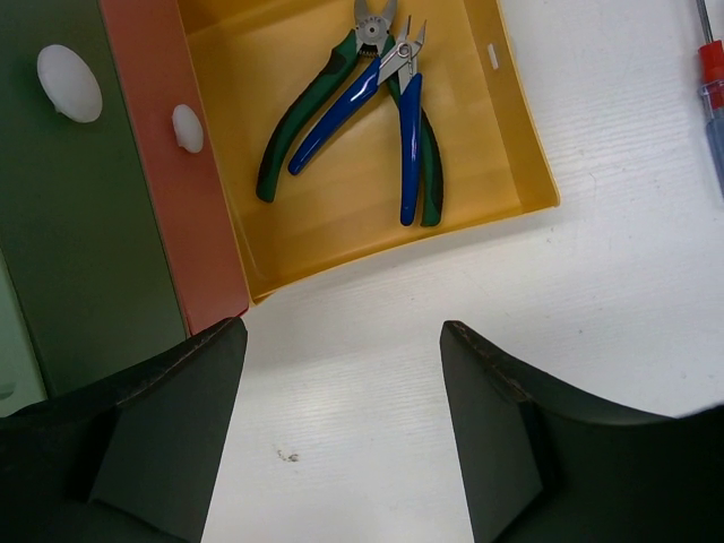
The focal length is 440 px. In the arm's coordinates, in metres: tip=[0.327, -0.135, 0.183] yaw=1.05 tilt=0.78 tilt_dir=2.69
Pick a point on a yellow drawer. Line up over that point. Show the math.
Yellow drawer: at (498, 147)
Going straight down, the gripper lands at: (367, 277)
Error right in the picture ≈ 0.088 m
Error up in the picture ≈ 0.088 m
Picture right, in the arm's axes = (cos(yaw), sin(yaw)) = (cos(1.05), sin(1.05)) = (0.498, 0.867)
Picture up, in the arm's axes = (-sin(yaw), cos(yaw)) = (-0.867, 0.498)
Move = error right × picture right + error up × picture up = 0.088 × (0.498, 0.867) + 0.088 × (-0.867, 0.498) = (-0.032, 0.120) m
New position = tip + move = (0.327, -0.135) + (-0.032, 0.120) = (0.295, -0.015) m
Distance to move = √((-0.032)² + 0.120²) = 0.124 m
Lined up before the move (within 0.02 m)? 0.124 ≥ 0.02, so no
